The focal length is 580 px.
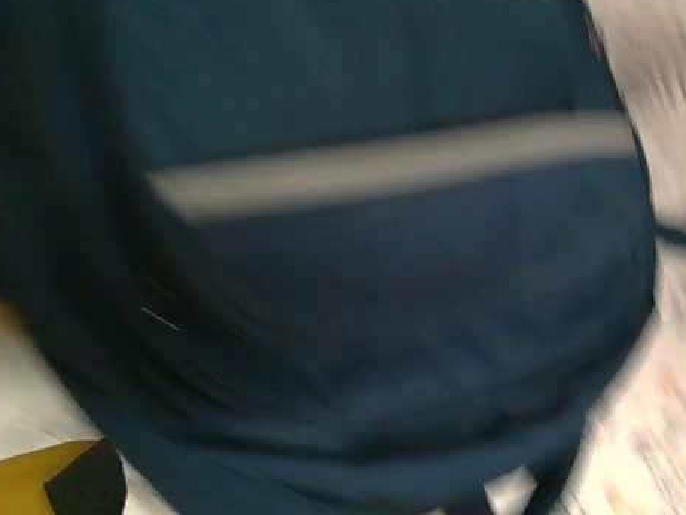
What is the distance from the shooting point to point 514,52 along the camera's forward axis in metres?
0.262

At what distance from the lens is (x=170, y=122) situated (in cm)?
19.5

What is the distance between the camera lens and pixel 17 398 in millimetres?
257

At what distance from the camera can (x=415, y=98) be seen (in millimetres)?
229

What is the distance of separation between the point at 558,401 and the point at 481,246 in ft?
0.256

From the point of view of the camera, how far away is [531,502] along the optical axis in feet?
0.984

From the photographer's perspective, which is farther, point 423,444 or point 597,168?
point 597,168

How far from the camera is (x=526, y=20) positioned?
0.910 ft

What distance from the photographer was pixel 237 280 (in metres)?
0.190

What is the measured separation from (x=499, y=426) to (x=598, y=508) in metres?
0.142

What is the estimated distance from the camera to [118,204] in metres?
0.198

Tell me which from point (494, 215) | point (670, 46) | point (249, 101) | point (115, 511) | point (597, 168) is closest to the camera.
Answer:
point (115, 511)

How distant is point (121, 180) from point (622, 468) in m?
0.318

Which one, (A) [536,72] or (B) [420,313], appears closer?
(B) [420,313]

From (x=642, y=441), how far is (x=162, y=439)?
0.287 metres

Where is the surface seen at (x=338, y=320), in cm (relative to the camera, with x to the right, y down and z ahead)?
(-0.1, 2.2, 20.2)

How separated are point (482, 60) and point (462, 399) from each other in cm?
14.7

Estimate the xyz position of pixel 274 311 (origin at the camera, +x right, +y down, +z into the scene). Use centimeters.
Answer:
(-2.2, 1.8, 19.4)

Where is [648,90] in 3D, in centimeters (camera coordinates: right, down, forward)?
(25.4, -14.0, 45.9)

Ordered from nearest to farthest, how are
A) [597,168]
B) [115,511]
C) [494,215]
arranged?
[115,511] → [494,215] → [597,168]

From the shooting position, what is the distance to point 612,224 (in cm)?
25.1

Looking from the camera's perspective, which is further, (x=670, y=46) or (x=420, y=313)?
(x=670, y=46)

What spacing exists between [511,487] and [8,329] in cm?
25.9
